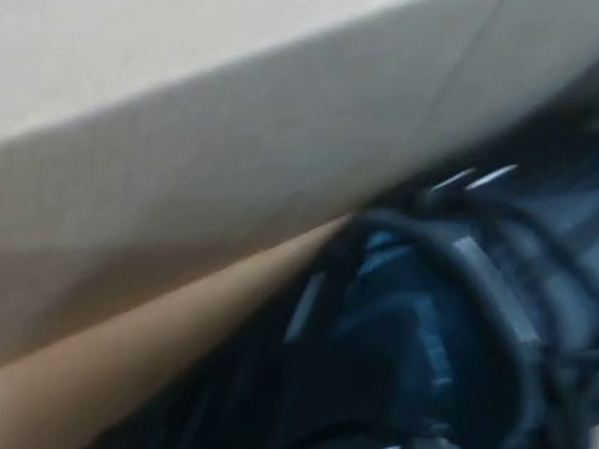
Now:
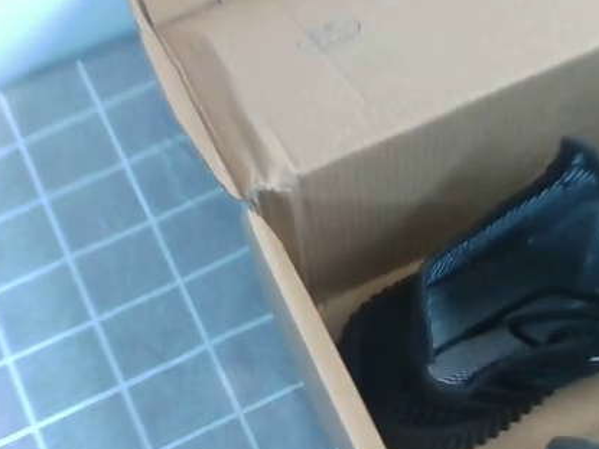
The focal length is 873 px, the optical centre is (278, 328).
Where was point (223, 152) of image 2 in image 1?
out of view
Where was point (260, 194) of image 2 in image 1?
out of view
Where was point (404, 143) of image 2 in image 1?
[47, 150]
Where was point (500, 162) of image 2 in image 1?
[220, 188]
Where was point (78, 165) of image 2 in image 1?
out of view
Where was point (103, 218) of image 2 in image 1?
out of view
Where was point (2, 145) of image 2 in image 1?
out of view
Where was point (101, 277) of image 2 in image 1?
out of view
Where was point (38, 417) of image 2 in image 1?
out of view
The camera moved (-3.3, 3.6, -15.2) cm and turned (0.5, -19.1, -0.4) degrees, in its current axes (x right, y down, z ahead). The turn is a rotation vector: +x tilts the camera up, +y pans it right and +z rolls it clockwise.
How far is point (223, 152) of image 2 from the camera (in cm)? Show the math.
In image 1: out of view, so can't triangulate
Depth by eye ~ 35.1 cm
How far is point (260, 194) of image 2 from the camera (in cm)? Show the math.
In image 1: out of view, so can't triangulate
Depth by eye ~ 32.9 cm
